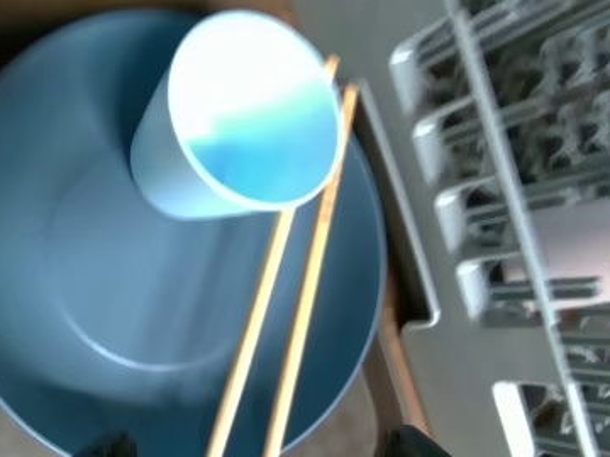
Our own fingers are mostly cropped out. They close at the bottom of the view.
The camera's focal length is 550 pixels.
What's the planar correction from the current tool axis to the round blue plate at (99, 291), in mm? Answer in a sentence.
In the gripper frame, pointing the fingers straight at the round blue plate at (99, 291) calls for a shift of 72 mm to the left and 54 mm down.
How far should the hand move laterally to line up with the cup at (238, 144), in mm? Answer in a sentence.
The arm's lateral step to align the jaws with the cup at (238, 144) is 8 mm to the left.
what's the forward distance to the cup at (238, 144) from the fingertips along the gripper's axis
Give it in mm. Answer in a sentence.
In the gripper's forward direction, the gap from the tips to the cup at (238, 144) measures 203 mm.
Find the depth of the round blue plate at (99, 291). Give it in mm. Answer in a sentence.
The round blue plate at (99, 291) sits 258 mm from the camera.
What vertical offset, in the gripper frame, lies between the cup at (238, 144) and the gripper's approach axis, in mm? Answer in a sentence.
Relative to where the jaws point in the wrist view, the cup at (238, 144) is 3 mm up.
